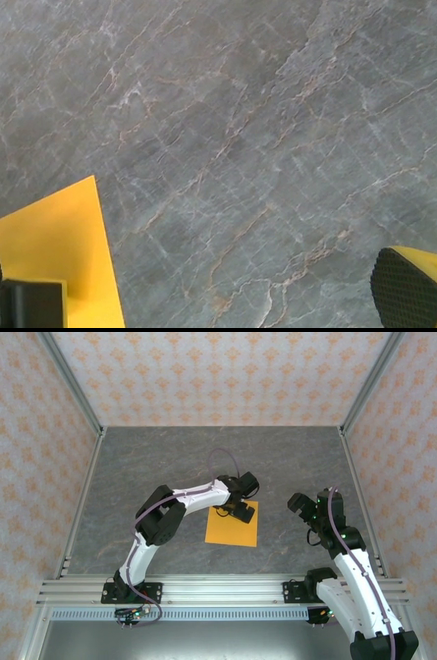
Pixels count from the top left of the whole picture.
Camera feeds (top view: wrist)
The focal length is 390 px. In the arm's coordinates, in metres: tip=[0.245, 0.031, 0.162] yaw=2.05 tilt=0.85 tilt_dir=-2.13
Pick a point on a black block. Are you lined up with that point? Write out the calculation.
Black block: at (34, 316)
Going straight down, the gripper lands at: (316, 234)
Error right in the image ≈ -0.160 m
Error up in the image ≈ -0.051 m
Image right, in the arm's axes = (cos(yaw), sin(yaw)) = (cos(2.05), sin(2.05)) = (-0.461, 0.887)
Image up, in the arm's axes = (-sin(yaw), cos(yaw)) = (-0.887, -0.461)
Move = error right × image right + error up × image up = -0.160 × (-0.461, 0.887) + (-0.051) × (-0.887, -0.461) = (0.119, -0.118) m
Goal = tip + move = (0.245, 0.031) + (0.119, -0.118) = (0.364, -0.087) m
Length of the move = √(0.119² + (-0.118)²) = 0.168 m
Lined up (within 0.02 m)? 0.168 ≥ 0.02, so no
